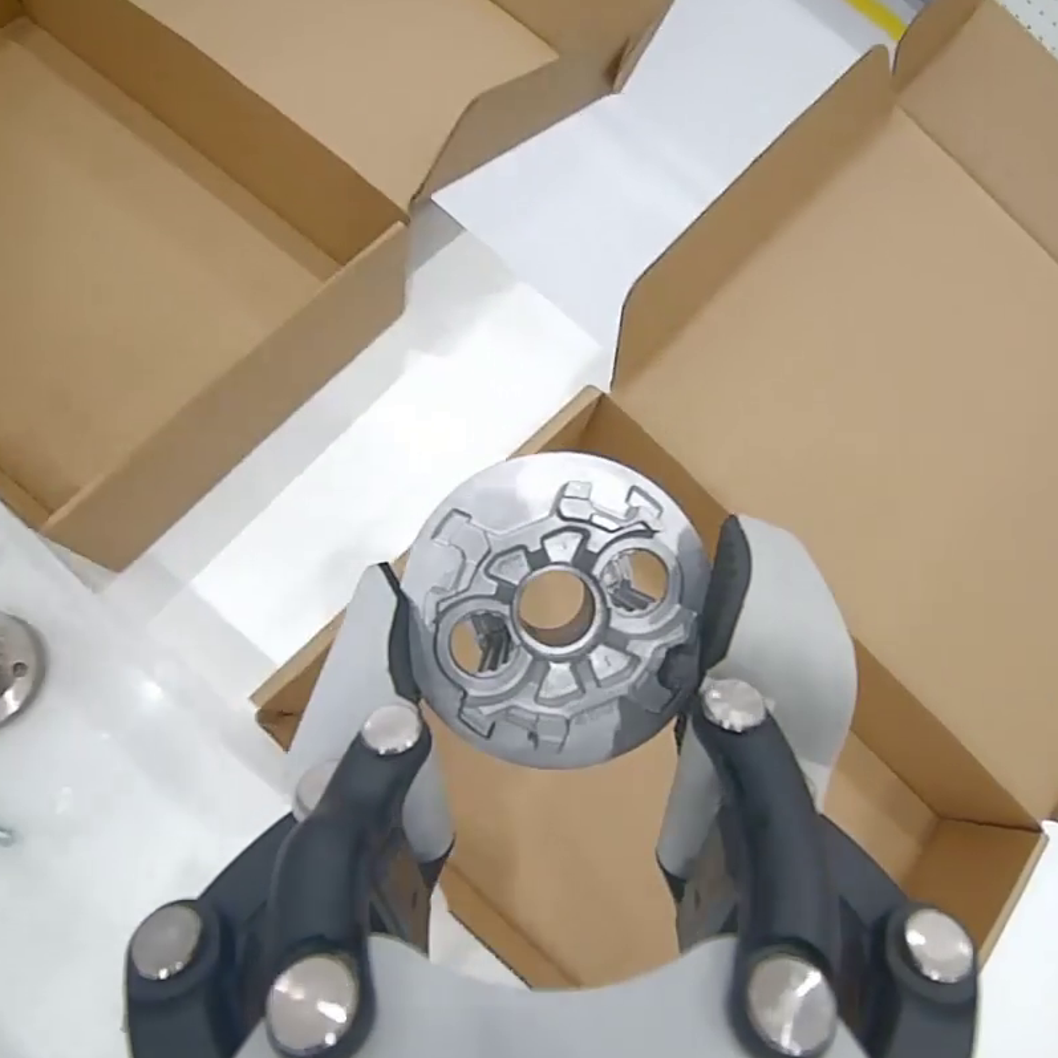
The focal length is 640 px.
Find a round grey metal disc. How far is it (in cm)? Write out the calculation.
Position in the image: (580, 686)
Opposite edges: (527, 765), (574, 453)
Apparent span = √((574 − 527)² + (765 − 453)²) = 316 px
Actual span ≈ 5.9 cm
Distance from the camera = focal length × actual span ÷ apparent span = 640 × 5.9 ÷ 316 = 11.9 cm
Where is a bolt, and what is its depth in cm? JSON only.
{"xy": [787, 998], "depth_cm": 5.5}
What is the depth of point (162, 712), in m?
0.291
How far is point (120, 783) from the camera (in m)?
0.280
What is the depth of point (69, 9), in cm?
32.7
